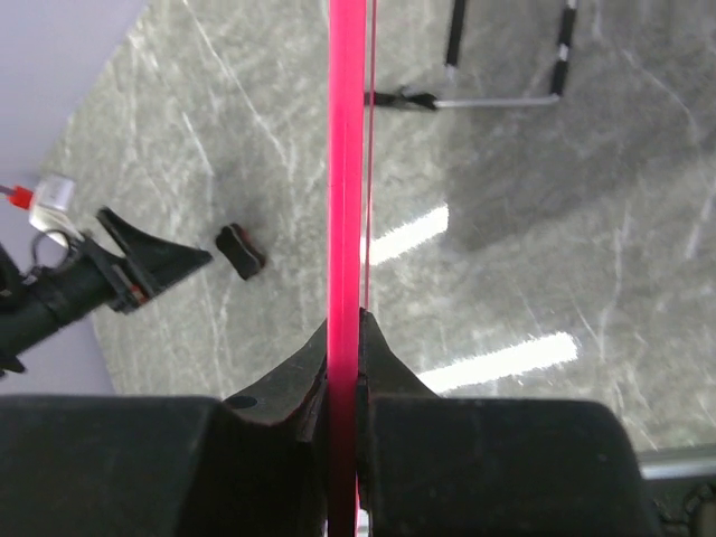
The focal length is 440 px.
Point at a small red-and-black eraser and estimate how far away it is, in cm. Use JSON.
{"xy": [232, 241], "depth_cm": 54.7}
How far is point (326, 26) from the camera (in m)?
0.456
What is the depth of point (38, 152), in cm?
83.7
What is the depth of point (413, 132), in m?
0.421
